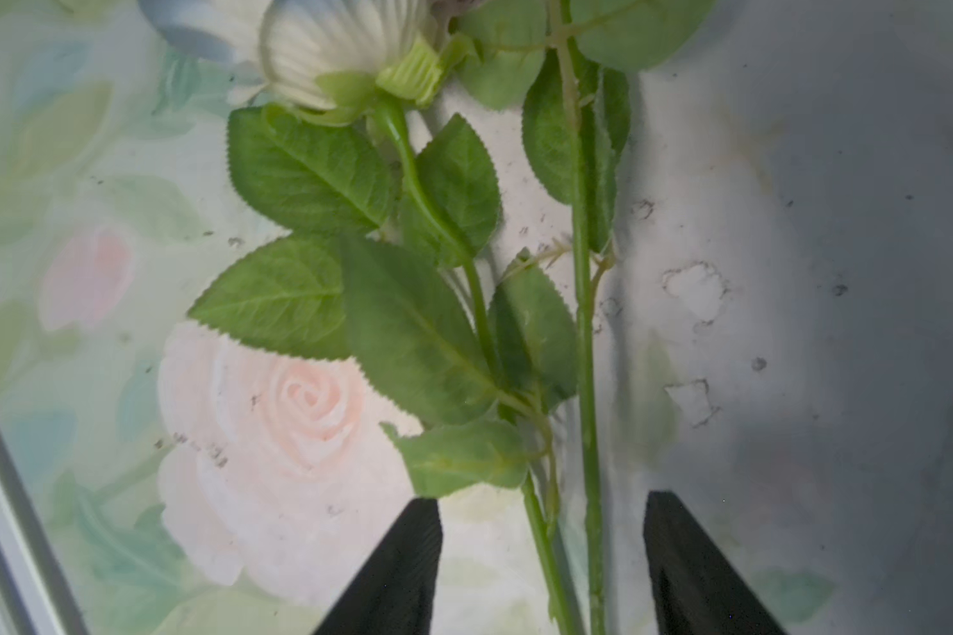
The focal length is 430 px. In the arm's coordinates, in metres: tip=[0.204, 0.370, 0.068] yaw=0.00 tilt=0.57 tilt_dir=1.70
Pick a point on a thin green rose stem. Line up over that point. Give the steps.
Thin green rose stem: pixel (561, 18)
Going straight down, the gripper lands at: (543, 451)
Gap right in the picture ≈ 0.006 m
Gap up in the picture ≈ 0.117 m
Picture right, in the arm's axes = (cos(yaw), sin(yaw)) = (cos(0.00), sin(0.00)) = (1.000, 0.000)
Picture up, in the arm's axes = (-sin(yaw), cos(yaw)) = (0.000, 1.000)
Move = gap right × picture right + gap up × picture up = 0.006 × (1.000, 0.000) + 0.117 × (0.000, 1.000) = (0.006, 0.117) m
Target = tip + move = (0.204, 0.370) + (0.006, 0.117) = (0.210, 0.487) m
Length of the move = √(0.006² + 0.117²) = 0.117 m
Lined up before moving (within 0.02 m)? 0.117 ≥ 0.02, so no
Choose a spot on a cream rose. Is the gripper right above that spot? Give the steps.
Cream rose: pixel (283, 480)
Going straight down, the gripper lands at: (543, 451)
Gap right in the picture ≈ -0.094 m
Gap up in the picture ≈ -0.016 m
Picture right, in the arm's axes = (cos(yaw), sin(yaw)) = (cos(0.00), sin(0.00)) = (1.000, 0.000)
Picture up, in the arm's axes = (-sin(yaw), cos(yaw)) = (0.000, 1.000)
Move = gap right × picture right + gap up × picture up = -0.094 × (1.000, 0.000) + (-0.016) × (0.000, 1.000) = (-0.094, -0.016) m
Target = tip + move = (0.204, 0.370) + (-0.094, -0.016) = (0.110, 0.354) m
Length of the move = √((-0.094)² + (-0.016)²) = 0.095 m
Lined up (within 0.02 m)? 0.095 ≥ 0.02, so no
